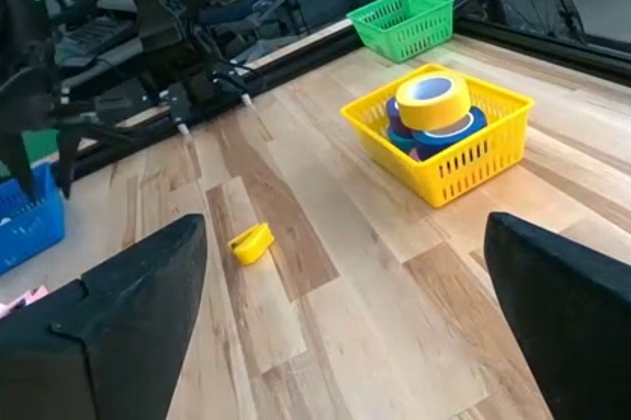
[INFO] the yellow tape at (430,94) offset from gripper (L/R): Right by 98 mm
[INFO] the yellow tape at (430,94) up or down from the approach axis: Down
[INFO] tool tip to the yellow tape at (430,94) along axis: 323 mm
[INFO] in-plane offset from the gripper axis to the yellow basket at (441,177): Right by 94 mm / down by 100 mm
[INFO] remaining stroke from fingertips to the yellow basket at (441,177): 255 mm
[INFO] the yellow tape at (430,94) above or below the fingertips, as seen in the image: Above
